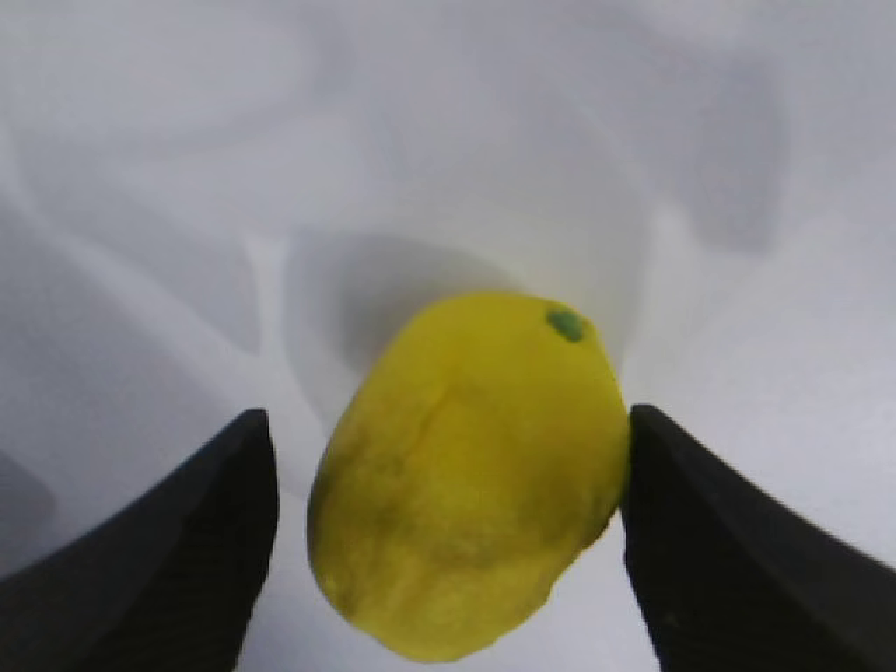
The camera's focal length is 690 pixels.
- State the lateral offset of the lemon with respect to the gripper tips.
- Right: 0.4 cm
